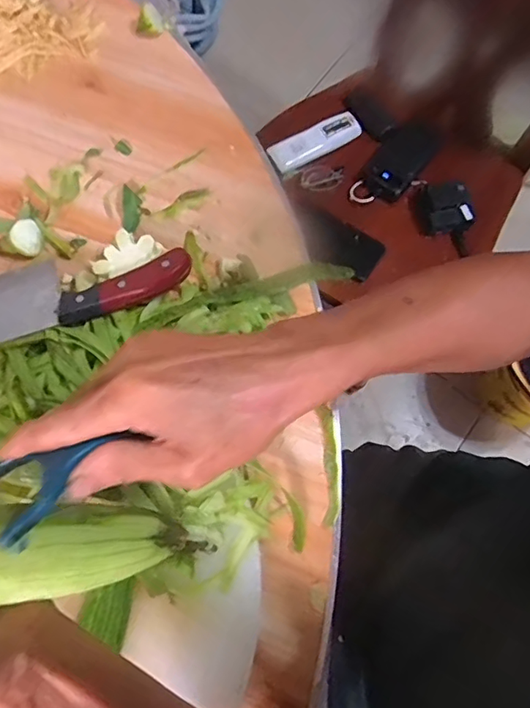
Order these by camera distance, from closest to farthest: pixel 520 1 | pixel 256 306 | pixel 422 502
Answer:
pixel 256 306 → pixel 422 502 → pixel 520 1

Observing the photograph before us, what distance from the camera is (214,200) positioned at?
0.518 meters

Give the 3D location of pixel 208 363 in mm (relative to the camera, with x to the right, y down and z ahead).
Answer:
(-28, 5, 272)

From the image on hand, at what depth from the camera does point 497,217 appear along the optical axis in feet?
2.679

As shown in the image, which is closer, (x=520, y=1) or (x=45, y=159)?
(x=45, y=159)

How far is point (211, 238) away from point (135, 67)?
212 millimetres

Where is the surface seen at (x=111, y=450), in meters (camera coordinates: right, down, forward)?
(-0.077, 0.048, 0.270)

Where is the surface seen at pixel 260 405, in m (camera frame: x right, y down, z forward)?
(-0.002, 0.026, 0.277)

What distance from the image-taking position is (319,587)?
42.6 cm

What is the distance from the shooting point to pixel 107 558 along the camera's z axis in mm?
289

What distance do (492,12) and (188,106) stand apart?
34.97 inches

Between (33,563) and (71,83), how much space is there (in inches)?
18.94

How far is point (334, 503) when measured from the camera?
0.443m

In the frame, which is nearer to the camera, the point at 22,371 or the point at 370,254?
the point at 22,371

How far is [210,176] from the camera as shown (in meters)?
0.520

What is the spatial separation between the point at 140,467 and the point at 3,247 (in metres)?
0.322

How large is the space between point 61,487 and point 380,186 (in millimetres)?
710

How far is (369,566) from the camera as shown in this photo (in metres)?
0.483

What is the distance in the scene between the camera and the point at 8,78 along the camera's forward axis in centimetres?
55.0

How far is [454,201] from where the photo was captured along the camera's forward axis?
0.814m

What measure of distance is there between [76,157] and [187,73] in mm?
142

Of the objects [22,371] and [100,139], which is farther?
[100,139]

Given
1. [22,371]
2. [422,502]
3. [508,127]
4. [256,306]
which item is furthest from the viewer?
[508,127]
